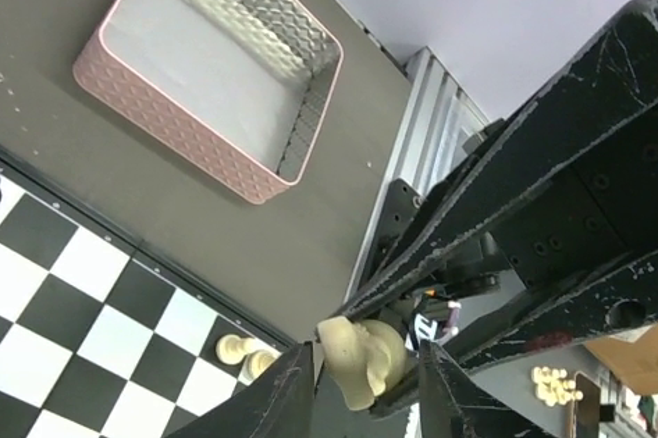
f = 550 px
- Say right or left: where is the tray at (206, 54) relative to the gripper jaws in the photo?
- left
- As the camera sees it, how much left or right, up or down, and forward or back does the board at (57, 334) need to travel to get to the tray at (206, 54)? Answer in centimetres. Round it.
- 5 cm right / 22 cm up / 14 cm forward
